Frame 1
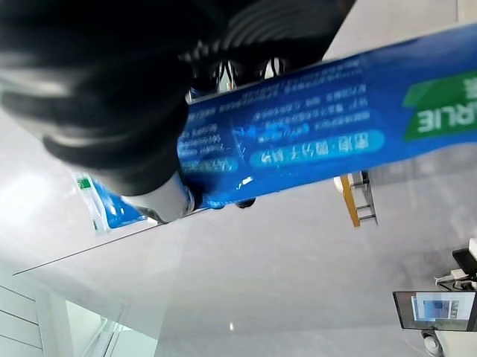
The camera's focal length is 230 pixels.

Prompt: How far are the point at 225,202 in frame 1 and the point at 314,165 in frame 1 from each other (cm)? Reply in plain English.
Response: Measured in 3D, the distance from the point at 225,202 in frame 1 to the point at 314,165 in frame 1 is 4.3 cm.

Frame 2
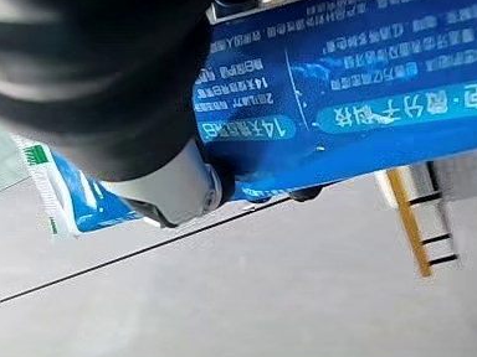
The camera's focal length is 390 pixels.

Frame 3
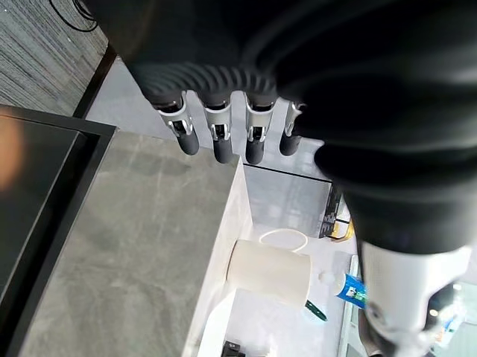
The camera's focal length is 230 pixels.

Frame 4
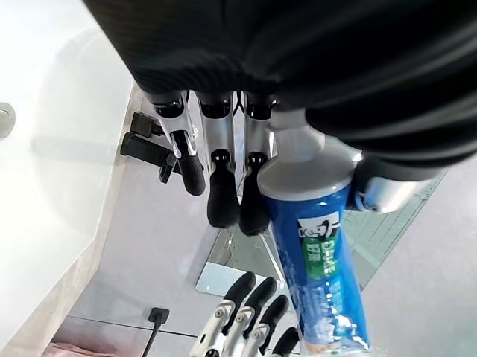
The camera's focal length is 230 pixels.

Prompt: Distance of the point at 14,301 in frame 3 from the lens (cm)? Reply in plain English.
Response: The z-distance from the camera to the point at 14,301 in frame 3 is 23.6 cm.

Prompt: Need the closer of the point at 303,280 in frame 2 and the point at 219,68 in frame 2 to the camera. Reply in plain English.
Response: Of the point at 303,280 in frame 2 and the point at 219,68 in frame 2, the one in front from the camera's view is the point at 219,68 in frame 2.

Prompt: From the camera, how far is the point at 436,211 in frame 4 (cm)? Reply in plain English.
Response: The distance between the lens and the point at 436,211 in frame 4 is 71.1 cm.

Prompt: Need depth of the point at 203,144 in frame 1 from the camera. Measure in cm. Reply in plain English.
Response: In camera coordinates, the point at 203,144 in frame 1 has a depth of 10.5 cm.

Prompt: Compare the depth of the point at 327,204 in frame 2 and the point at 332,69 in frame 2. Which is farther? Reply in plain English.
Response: Depth comparison of the point at 327,204 in frame 2 and the point at 332,69 in frame 2: the farther is the point at 327,204 in frame 2.

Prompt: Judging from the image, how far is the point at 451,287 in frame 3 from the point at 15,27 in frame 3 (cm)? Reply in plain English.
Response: The estimated distance from the point at 15,27 in frame 3 to the point at 451,287 in frame 3 is 95.9 cm.

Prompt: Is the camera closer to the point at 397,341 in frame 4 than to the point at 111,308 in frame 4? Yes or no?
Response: No

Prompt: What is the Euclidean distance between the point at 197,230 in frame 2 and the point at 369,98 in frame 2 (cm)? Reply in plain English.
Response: The Euclidean distance from the point at 197,230 in frame 2 to the point at 369,98 in frame 2 measures 52.3 cm.

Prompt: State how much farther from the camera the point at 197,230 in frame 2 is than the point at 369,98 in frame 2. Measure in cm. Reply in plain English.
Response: From the viewpoint, the point at 197,230 in frame 2 is farther than the point at 369,98 in frame 2 by approximately 50.4 cm.

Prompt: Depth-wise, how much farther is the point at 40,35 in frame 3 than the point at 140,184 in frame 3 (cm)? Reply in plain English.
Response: Along the optical axis, the point at 40,35 in frame 3 is offset behind the point at 140,184 in frame 3 by 38.1 cm.

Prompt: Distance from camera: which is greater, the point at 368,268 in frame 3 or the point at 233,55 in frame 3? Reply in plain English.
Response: Between the point at 368,268 in frame 3 and the point at 233,55 in frame 3, the greater distance from the camera belongs to the point at 368,268 in frame 3.

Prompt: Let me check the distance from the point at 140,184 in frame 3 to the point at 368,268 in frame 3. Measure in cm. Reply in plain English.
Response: As the crow flies, the point at 140,184 in frame 3 to the point at 368,268 in frame 3 is 24.1 cm.

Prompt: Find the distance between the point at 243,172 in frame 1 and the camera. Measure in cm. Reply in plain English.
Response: Looking through the camera, the point at 243,172 in frame 1 is about 10.6 cm away.

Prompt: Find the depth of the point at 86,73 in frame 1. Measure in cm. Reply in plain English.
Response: The z-distance from the camera to the point at 86,73 in frame 1 is 4.5 cm.

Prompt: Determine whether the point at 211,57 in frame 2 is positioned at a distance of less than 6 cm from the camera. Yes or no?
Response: No

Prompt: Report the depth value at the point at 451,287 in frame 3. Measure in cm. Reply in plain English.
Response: The camera depth at the point at 451,287 in frame 3 is 9.3 cm.

